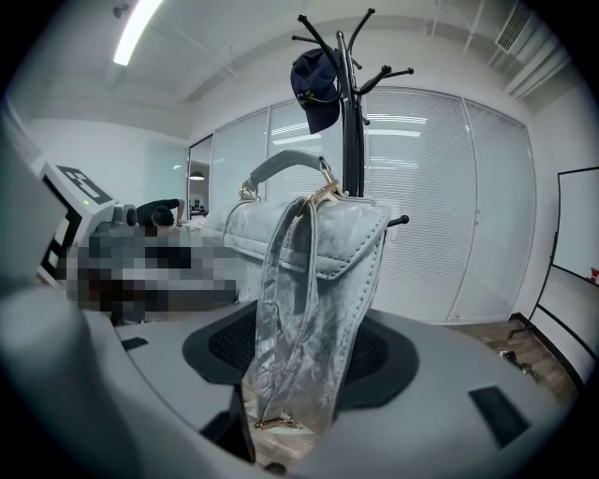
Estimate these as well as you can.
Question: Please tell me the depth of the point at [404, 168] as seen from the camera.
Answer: Maybe 1.000 meters.

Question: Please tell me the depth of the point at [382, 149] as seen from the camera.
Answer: Maybe 1.046 meters.

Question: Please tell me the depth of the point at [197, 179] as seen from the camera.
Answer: Maybe 2.242 meters.

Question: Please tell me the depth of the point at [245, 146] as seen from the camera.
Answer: Maybe 1.579 meters.

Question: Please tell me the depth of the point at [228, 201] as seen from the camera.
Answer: Maybe 1.805 meters.

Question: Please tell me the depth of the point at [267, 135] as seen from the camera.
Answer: Maybe 1.430 meters.

